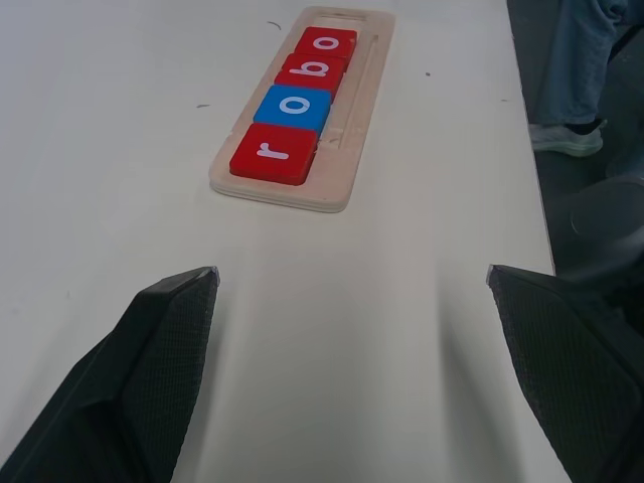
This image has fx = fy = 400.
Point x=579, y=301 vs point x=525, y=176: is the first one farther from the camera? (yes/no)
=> no
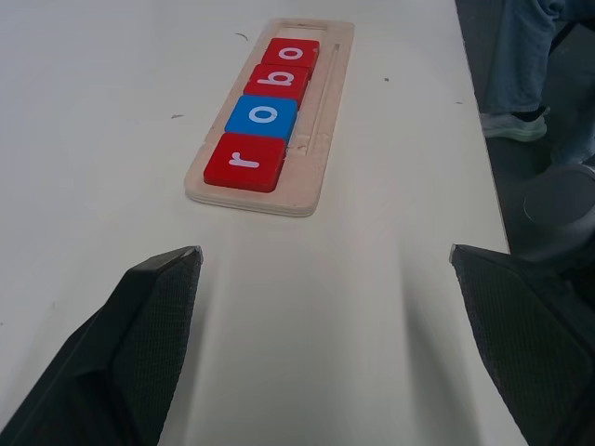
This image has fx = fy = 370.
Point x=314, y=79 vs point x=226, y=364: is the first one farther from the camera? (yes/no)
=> yes
